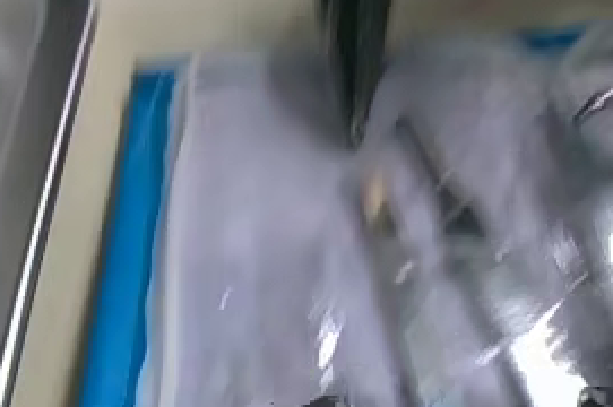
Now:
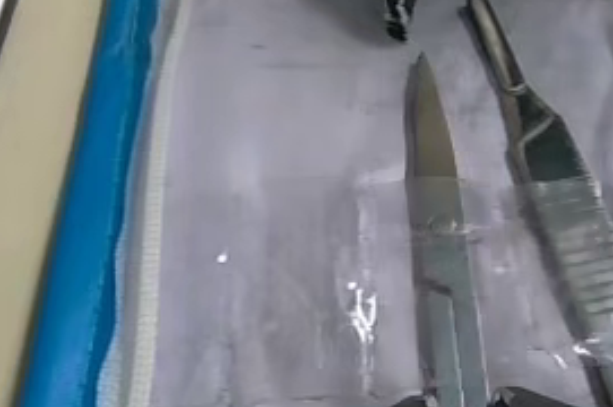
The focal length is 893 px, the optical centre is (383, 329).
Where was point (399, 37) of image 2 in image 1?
[353, 147]
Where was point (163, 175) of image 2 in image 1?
[180, 245]
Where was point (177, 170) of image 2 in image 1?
[190, 242]
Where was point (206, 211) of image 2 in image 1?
[213, 269]
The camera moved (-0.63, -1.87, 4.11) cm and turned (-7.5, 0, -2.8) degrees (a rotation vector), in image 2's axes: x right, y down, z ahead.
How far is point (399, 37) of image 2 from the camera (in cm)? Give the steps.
Same point in image 1: (353, 147)
Lens distortion: small
Corrected for the turn = (353, 147) rotated by (7.5, 0, 2.8) degrees = (364, 20)
Parallax in x = 364 − 399 = -35 px
Pixels from centre = 364 − 383 = -19 px
Depth = (focal length × move right − pixels from centre × move ahead) / parallax = (893 × (-0.63) − (-19) × 4.11) / (-35) = (-562.59 − (-78.09)) / (-35) = -484.5 / (-35) = 13.8 cm
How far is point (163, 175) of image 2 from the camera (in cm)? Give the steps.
Same point in image 1: (180, 245)
Lens distortion: small
Corrected for the turn = (180, 245) rotated by (7.5, 0, 2.8) degrees = (183, 115)
Parallax in y = 115 − 175 = -60 px
Pixels from centre = 115 − 329 = -214 px
Depth = (focal length × move down − pixels from centre × move ahead) / parallax = (893 × (-1.87) − (-214) × 4.11) / (-60) = (-1669.91 − (-879.54)) / (-60) = -790.37 / (-60) = 13.2 cm
